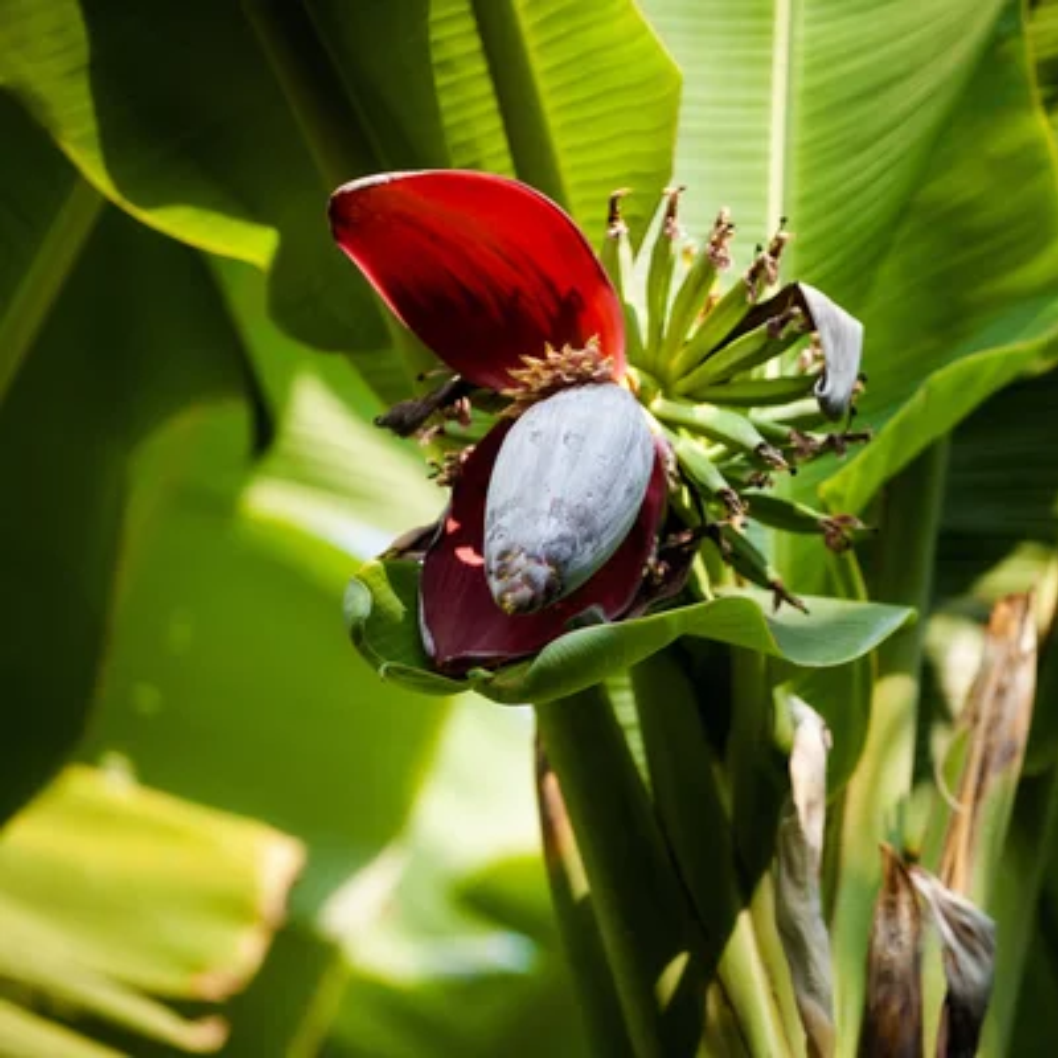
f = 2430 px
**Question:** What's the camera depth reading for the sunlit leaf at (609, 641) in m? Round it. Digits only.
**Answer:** 1.17

